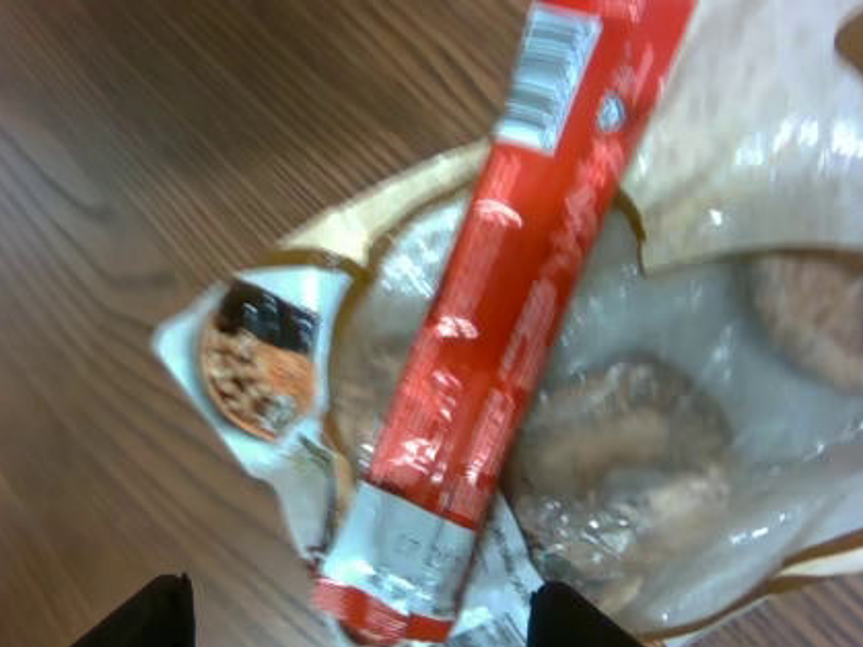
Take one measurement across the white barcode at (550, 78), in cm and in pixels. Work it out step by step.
True size ≈ 1.4 cm
Edges: (516, 68), (577, 86)
Size in the image = √((577 − 516)² + (86 − 68)²) = 64 px
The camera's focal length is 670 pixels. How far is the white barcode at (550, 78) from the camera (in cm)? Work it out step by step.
Distance = focal length × true size / size in the image = 670 × 1.4 / 64 = 14.7 cm
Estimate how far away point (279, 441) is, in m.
0.176
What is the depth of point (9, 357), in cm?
27.5
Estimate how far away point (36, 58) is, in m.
0.264
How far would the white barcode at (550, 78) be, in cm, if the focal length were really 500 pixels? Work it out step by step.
Distance = focal length × true size / size in the image = 500 × 1.4 / 64 = 10.9 cm
